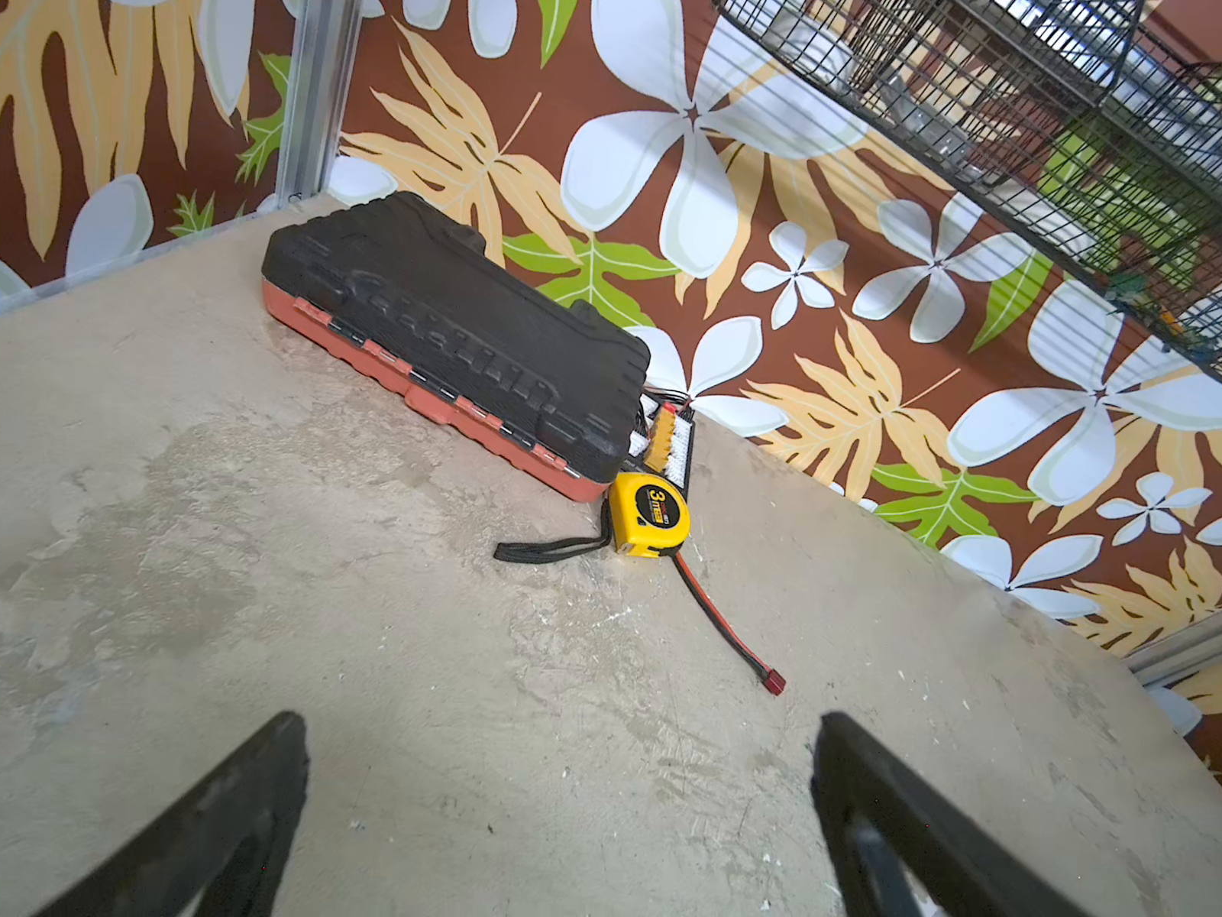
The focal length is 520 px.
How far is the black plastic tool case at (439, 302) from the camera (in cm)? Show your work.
Real size ≈ 25.6 cm
Edge pixels: (308, 221), (633, 423)
Apparent size = √((633 − 308)² + (423 − 221)²) = 383 px
Depth = focal length × real size / apparent size = 520 × 25.6 / 383 = 34.8 cm
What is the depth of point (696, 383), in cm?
60.9
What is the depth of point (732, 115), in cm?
46.6
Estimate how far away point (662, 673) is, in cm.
30.4
